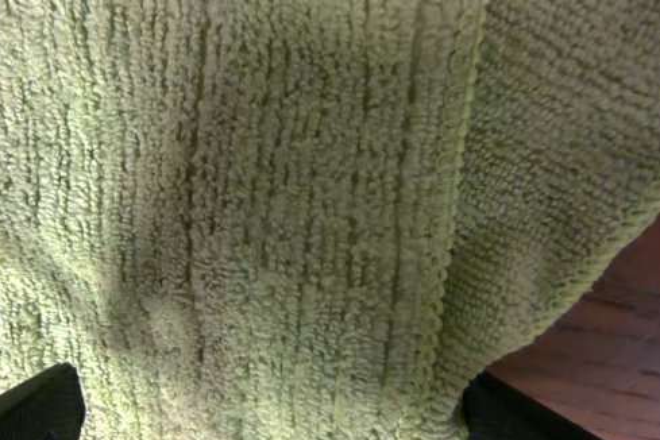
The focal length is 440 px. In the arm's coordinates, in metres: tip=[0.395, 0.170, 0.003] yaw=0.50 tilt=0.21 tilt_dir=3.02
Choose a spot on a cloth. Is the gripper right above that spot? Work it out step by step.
Cloth: at (265, 204)
Spot straight below the gripper: (269, 386)
Offset right in the image ≈ -0.001 m
Offset up in the image ≈ 0.043 m
Image right, in the arm's axes = (cos(yaw), sin(yaw)) = (cos(0.50), sin(0.50)) = (0.878, 0.479)
Image up, in the arm's axes = (-sin(yaw), cos(yaw)) = (-0.479, 0.878)
Move = offset right × image right + offset up × image up = -0.001 × (0.878, 0.479) + 0.043 × (-0.479, 0.878) = (-0.021, 0.037) m
Target = tip + move = (0.395, 0.170) + (-0.021, 0.037) = (0.374, 0.207) m
Distance to move = √((-0.021)² + 0.037²) = 0.043 m
Lined up (within 0.02 m)? 0.043 ≥ 0.02, so no
